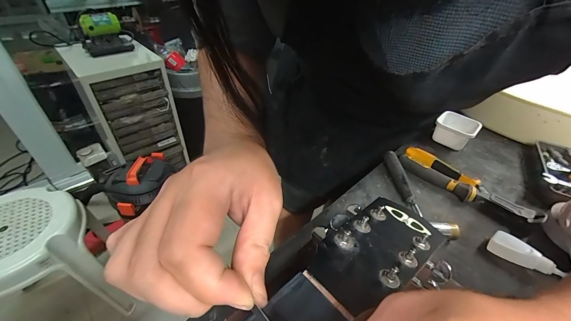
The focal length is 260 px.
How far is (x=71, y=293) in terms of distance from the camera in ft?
2.953

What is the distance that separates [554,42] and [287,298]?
267mm

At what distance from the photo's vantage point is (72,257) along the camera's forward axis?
0.731 metres

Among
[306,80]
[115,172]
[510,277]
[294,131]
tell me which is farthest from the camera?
[115,172]

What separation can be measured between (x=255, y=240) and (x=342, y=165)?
46.5 cm

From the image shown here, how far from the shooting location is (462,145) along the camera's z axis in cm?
51.4

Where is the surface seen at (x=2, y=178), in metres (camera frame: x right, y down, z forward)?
(-1.693, 0.109, 1.535)

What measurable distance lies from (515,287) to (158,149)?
1195 mm

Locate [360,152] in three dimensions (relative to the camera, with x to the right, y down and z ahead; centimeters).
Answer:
(16.3, -1.8, 55.7)

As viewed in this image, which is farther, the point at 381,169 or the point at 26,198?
the point at 26,198

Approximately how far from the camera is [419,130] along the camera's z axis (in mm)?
523

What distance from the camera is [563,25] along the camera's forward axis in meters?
0.177

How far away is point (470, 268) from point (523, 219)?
4.77 inches

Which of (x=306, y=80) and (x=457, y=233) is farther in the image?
(x=306, y=80)

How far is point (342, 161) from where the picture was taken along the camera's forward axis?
0.598m

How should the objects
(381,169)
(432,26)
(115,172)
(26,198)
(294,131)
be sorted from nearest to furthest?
(432,26) → (381,169) → (294,131) → (26,198) → (115,172)

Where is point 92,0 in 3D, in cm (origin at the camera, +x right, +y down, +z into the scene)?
(-83.6, -69.4, 111.3)

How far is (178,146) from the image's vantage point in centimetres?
118.5

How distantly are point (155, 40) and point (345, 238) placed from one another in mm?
1349

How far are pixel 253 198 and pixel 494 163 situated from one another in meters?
0.534

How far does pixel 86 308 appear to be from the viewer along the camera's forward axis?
94.4 centimetres

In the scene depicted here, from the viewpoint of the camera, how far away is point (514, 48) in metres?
0.194

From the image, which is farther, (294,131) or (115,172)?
(115,172)
